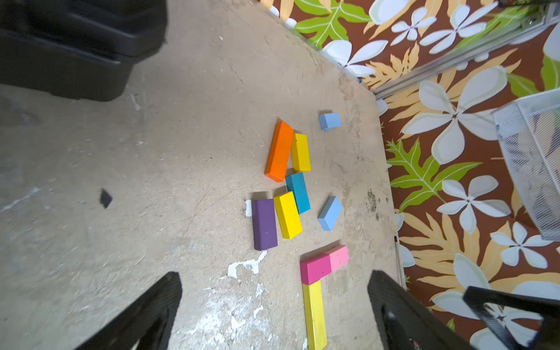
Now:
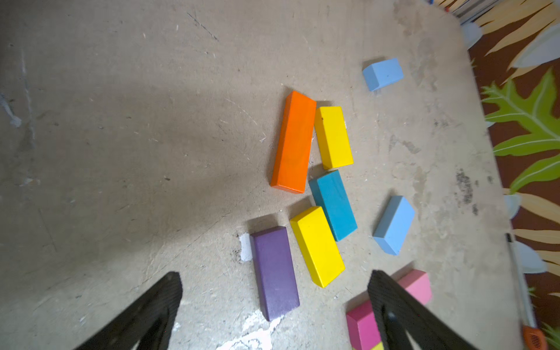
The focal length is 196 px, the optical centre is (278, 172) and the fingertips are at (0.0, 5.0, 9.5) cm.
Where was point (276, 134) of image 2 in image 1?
[269, 144]
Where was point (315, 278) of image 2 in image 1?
[285, 234]
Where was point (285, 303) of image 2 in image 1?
[271, 242]
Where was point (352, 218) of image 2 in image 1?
[308, 202]
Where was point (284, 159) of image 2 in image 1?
[275, 159]
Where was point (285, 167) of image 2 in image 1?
[275, 163]
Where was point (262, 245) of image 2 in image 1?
[260, 206]
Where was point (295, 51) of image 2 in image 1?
[283, 96]
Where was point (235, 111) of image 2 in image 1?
[248, 125]
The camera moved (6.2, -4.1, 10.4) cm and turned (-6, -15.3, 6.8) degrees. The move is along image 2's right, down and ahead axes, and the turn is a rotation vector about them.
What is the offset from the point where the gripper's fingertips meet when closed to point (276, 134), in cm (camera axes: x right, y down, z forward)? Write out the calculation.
In image 1: (269, 144)
Lens distortion: small
Corrected for the turn = (269, 144) rotated by (6, 15.3, -6.8) degrees = (318, 120)
Shift in x = 318 - 276 = 42 px
Pixels from centre = 318 - 278 = 40 px
Depth = (focal length · move right - pixels from centre · move ahead) / shift = (196 · 6.2 - 40 · 10.4) / 42 = (1215.2 - 416) / 42 = 799.2 / 42 = 19.0 cm
Right of the camera ≈ -0.2 cm
Down from the camera ≈ -3.5 cm
Offset = (right, down, depth) - fingertips = (-0.2, -3.5, 19.0) - (0.0, 5.0, 9.5) = (-0.2, -8.5, 9.5) cm
Between the fingers? no
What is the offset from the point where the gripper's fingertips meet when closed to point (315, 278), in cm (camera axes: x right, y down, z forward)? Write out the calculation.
In image 1: (285, 234)
Lens distortion: small
Corrected for the turn = (285, 234) rotated by (6, 15.3, -6.8) degrees = (345, 210)
Shift in y = 210 - 278 = -68 px
Pixels from centre = 210 - 172 = 38 px
Depth = (focal length · move down - pixels from centre · move ahead) / shift = (196 · (-4.1) - 38 · 10.4) / (-68) = (-803.6 - 395.2) / (-68) = -1198.8 / (-68) = 17.6 cm
Right of the camera ≈ 3.3 cm
Down from the camera ≈ 9.0 cm
Offset = (right, down, depth) - fingertips = (3.3, 9.0, 17.6) - (0.0, 5.0, 9.5) = (3.3, 4.0, 8.1) cm
Between the fingers? no
